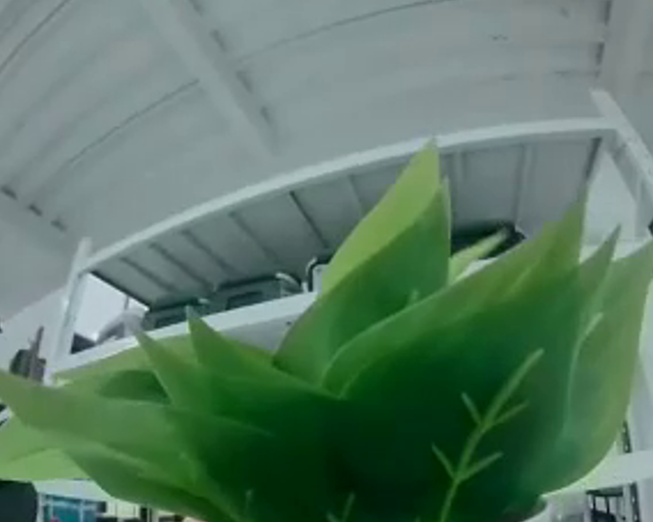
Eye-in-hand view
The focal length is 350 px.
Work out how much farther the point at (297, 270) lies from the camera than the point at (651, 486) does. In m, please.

0.85 m.

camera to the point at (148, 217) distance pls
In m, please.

2.69 m.

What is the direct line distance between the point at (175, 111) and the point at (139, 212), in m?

0.96 m.

